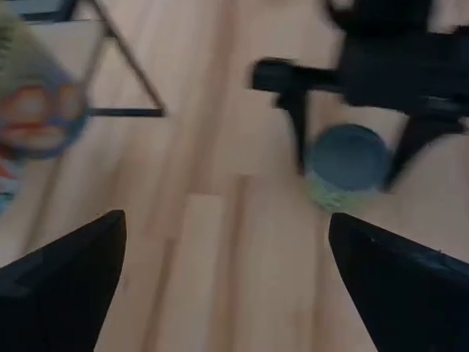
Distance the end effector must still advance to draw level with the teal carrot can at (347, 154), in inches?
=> about 6.6 in
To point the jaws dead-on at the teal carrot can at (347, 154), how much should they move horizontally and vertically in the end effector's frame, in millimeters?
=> right: 109 mm / down: 23 mm
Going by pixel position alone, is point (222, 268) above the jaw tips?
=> no
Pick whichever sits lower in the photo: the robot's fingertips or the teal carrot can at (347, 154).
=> the robot's fingertips
